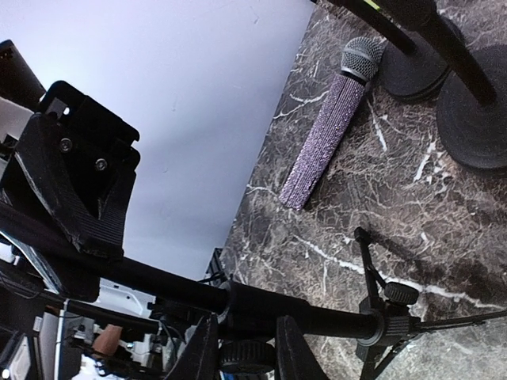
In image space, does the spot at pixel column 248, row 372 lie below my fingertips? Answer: yes
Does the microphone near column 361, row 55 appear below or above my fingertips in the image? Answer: above
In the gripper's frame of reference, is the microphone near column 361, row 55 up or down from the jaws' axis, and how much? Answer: up: 4 in
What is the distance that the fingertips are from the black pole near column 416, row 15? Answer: 6 in
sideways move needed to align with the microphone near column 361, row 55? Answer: right: 5 in
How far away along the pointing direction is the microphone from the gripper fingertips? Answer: 10 in
